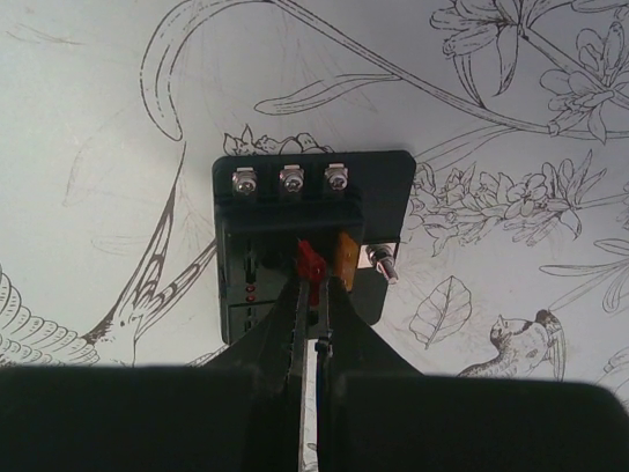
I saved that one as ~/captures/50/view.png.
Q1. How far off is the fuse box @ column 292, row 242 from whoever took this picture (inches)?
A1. 5.8

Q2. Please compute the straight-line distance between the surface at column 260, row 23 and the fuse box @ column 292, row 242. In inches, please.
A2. 2.6

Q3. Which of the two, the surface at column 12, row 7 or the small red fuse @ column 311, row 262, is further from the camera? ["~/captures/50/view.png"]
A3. small red fuse @ column 311, row 262

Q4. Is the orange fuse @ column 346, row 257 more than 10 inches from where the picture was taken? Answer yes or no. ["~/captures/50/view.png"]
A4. No

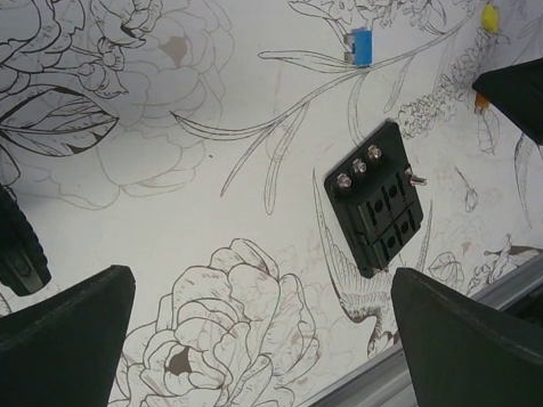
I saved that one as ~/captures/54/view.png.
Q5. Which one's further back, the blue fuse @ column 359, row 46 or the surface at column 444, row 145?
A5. surface at column 444, row 145

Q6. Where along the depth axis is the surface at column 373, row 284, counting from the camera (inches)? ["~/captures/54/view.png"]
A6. 12.6

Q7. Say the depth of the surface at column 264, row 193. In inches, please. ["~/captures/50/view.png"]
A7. 5.9

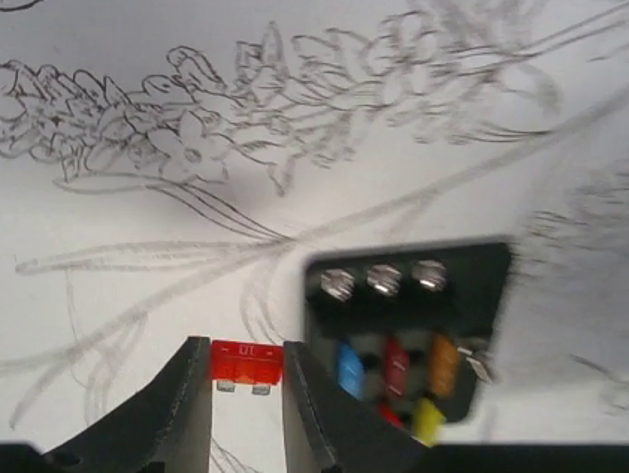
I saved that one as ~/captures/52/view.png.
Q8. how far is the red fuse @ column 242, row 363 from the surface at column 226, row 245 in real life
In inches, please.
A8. 1.8

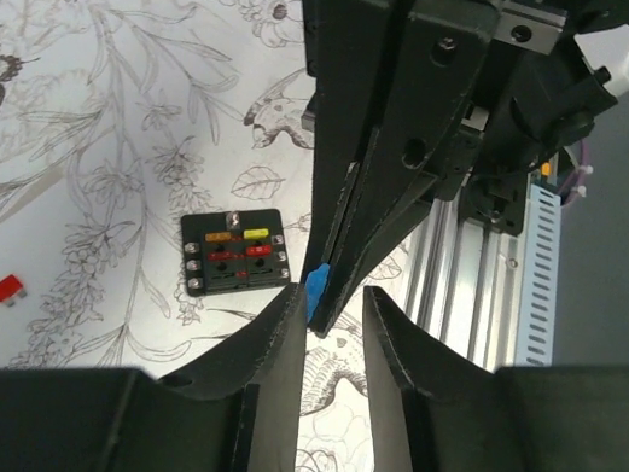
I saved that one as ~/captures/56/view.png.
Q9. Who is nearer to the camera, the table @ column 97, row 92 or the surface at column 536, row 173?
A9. table @ column 97, row 92

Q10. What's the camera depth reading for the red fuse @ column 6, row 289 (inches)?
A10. 14.0

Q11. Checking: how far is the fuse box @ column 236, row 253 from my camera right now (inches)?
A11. 15.2

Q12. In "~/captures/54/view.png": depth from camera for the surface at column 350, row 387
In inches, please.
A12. 12.9

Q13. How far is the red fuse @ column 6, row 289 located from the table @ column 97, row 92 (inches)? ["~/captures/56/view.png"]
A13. 7.4

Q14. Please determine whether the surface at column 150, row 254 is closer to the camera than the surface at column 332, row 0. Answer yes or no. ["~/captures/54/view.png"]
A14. Yes

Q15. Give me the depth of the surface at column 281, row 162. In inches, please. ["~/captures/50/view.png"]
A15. 5.8

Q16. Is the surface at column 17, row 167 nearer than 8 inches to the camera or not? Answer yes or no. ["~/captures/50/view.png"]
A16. Yes

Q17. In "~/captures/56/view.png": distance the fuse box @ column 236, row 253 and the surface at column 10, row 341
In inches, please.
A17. 6.7

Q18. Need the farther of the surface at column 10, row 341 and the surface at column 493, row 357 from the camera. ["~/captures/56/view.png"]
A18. surface at column 493, row 357

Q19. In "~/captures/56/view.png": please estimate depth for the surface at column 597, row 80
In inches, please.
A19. 14.1

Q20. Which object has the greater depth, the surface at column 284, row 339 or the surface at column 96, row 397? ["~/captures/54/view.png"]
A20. surface at column 284, row 339

